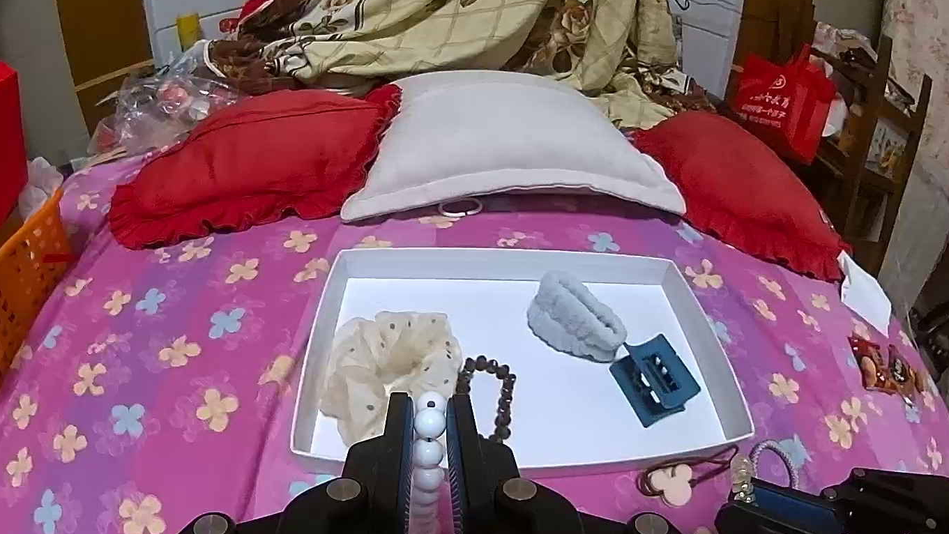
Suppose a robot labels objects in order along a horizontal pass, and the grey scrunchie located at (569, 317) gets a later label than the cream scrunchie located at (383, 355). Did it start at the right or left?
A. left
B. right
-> A.
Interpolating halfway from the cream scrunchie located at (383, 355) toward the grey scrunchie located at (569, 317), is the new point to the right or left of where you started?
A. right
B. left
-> A.
